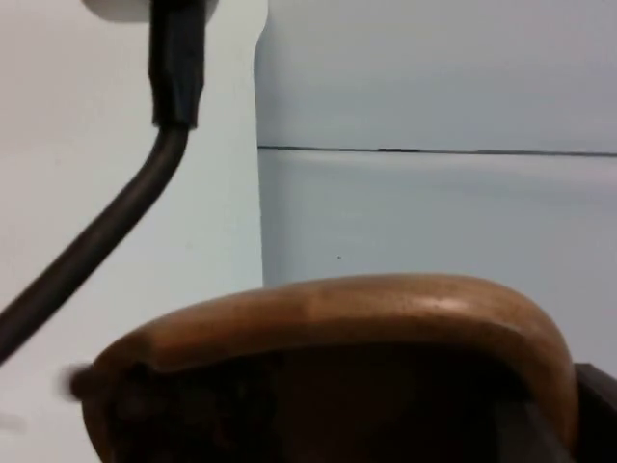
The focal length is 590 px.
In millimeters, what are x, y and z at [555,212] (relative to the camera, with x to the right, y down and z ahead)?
(205, -29, 488)

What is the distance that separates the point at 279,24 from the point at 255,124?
104 mm

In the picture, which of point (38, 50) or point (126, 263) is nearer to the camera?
point (38, 50)

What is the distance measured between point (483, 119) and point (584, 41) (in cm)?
9.2

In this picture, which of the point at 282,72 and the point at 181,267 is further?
the point at 282,72

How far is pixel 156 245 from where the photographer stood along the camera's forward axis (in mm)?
497

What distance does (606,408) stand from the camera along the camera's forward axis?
3.98 inches

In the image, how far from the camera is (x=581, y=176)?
1.549 feet

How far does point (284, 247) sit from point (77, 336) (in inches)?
10.52

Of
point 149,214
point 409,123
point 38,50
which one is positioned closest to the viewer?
point 38,50

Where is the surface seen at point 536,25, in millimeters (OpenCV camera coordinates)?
(178, -173, 461)

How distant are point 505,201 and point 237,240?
258mm

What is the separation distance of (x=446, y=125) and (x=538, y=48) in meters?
0.093

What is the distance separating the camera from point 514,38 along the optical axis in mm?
472

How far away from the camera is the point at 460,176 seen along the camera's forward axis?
0.522 m

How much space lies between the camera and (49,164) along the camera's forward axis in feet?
1.329

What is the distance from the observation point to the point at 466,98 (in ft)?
1.652

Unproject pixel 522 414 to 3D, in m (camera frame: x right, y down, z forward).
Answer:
(0.035, 0.027, 0.095)

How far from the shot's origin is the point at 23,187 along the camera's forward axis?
39.0cm

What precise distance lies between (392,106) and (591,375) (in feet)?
1.505

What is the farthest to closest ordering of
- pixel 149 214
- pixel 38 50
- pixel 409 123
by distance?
pixel 409 123, pixel 149 214, pixel 38 50

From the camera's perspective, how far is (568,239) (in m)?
0.489

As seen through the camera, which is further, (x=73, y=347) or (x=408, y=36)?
(x=408, y=36)
